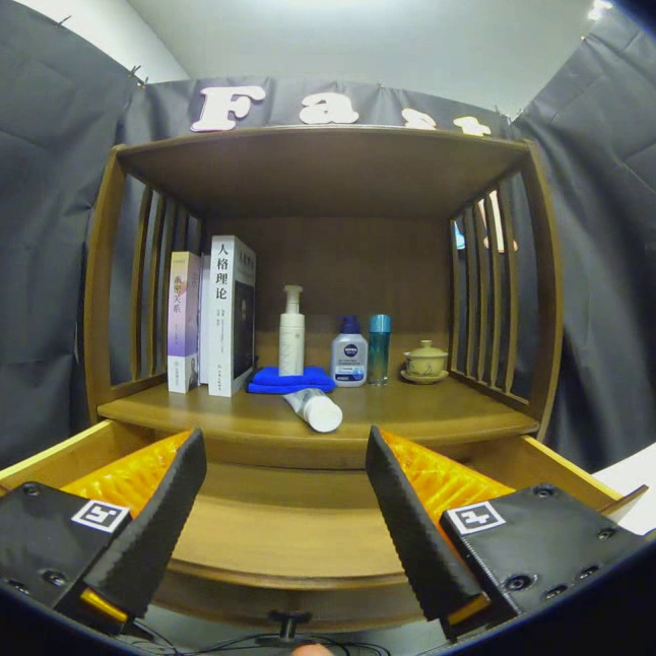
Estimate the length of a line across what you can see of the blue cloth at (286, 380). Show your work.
Real size: about 12.8 cm
Edges: (250, 381), (332, 379)
Apparent size = sqrt((332 - 250)^2 + (381 - 379)^2) = 82 px
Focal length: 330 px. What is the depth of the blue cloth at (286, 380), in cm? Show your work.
Distance = focal length * real size / apparent size = 330 * 12.8 / 82 = 51.5 cm
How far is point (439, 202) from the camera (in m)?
0.541
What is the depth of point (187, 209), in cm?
58.7
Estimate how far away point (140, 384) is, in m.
0.454
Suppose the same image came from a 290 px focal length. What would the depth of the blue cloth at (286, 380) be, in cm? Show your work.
Distance = focal length * real size / apparent size = 290 * 12.8 / 82 = 45.3 cm
